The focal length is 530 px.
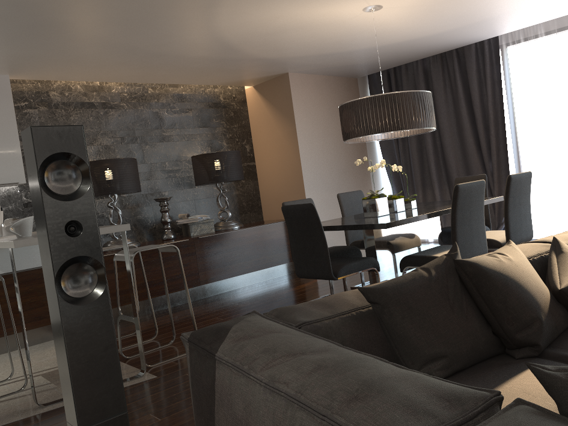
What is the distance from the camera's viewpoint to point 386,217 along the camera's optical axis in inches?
158

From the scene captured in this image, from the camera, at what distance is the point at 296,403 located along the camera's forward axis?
1.08m

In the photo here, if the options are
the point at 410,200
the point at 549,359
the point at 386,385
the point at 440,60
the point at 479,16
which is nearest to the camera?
the point at 386,385

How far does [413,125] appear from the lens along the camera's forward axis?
406cm

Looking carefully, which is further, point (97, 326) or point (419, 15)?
point (419, 15)

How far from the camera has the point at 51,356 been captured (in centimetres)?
452

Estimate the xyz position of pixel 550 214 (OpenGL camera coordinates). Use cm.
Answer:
(321, -2, -608)

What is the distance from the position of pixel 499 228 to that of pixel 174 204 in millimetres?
4000

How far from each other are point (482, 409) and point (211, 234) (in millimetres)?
5384

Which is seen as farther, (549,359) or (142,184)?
(142,184)

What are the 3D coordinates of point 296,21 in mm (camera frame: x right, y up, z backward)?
(107, 1651, -4544)

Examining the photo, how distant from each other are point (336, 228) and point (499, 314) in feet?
7.45

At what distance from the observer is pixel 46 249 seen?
3.48 ft

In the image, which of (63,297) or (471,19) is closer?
(63,297)

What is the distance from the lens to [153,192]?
6.45 metres

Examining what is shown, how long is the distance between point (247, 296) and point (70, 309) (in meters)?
4.72

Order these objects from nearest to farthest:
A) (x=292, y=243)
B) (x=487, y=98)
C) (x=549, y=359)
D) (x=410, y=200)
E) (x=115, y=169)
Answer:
(x=549, y=359) < (x=292, y=243) < (x=410, y=200) < (x=115, y=169) < (x=487, y=98)

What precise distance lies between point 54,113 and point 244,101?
94.4 inches

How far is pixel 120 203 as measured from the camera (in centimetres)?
621

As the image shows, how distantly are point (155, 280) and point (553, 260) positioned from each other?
435cm

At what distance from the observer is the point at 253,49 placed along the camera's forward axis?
208 inches

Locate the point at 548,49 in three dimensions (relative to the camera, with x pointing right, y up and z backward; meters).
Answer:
(3.09, 1.92, -5.86)

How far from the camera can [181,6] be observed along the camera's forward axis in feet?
12.9
